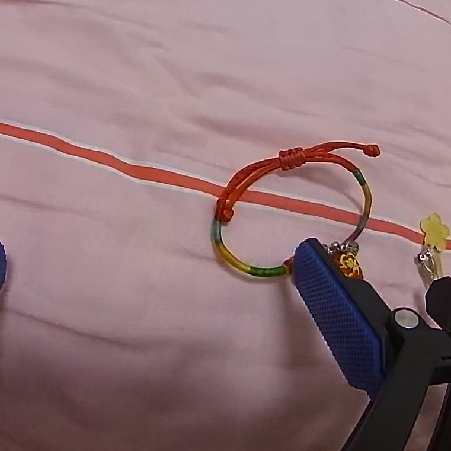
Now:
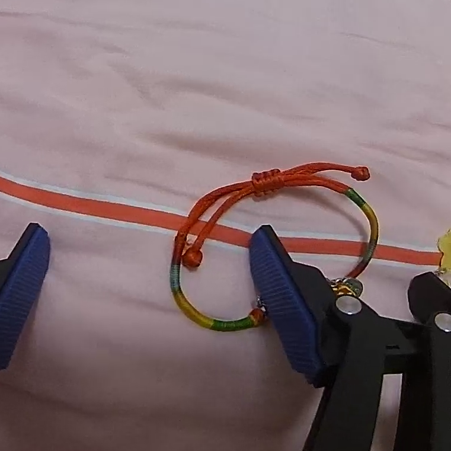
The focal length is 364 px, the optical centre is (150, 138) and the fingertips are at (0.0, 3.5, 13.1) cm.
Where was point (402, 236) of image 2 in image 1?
[388, 213]
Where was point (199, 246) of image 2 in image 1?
[230, 205]
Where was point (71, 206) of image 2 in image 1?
[125, 170]
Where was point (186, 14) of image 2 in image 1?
[216, 20]
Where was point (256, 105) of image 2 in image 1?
[274, 99]
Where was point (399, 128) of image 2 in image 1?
[387, 130]
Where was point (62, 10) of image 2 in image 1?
[108, 6]
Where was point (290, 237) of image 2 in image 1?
[303, 204]
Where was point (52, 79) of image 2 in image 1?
[105, 65]
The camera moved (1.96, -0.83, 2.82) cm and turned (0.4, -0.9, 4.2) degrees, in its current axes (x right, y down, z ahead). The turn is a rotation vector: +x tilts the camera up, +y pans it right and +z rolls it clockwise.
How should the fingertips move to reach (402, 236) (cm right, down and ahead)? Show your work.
In image 1: (388, 213)
Lens distortion: too large to triangulate
Depth ≈ 11.1 cm
Right of the camera ≈ 9.6 cm
Down from the camera ≈ 3.7 cm
Offset = (right, down, depth) - fingertips = (9.6, 3.7, 11.1) - (0.0, 3.5, 13.1) = (9.6, 0.2, -2.0) cm
Would the fingertips close on that exact spot? no
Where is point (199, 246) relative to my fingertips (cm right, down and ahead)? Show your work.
In image 1: (230, 205)
Lens distortion: small
Without the rotation = (230, 205) rotated by (-0.4, 0.9, -4.2) degrees = (241, 202)
Disparity in y = 202 - 246 = -44 px
Pixels from centre = 202 - 138 = 64 px
Depth = (focal length · move down - pixels from centre · move ahead) / disparity = (364 · (-0.83) - 64 · 2.82) / (-44) = (-302.12 - 180.48) / (-44) = -482.6 / (-44) = 11.0 cm
Right of the camera = (x - centre x) · depth / focal length = (199 - 150) · 11.0 / 364 = 1.5 cm
Down from the camera = (y - centre y) · depth / focal length = (246 - 138) · 11.0 / 364 = 3.3 cm
Offset = (right, down, depth) - fingertips = (1.5, 3.3, 11.0) - (0.0, 3.5, 13.1) = (1.5, -0.2, -2.1) cm
Would the fingertips close on that exact spot? yes
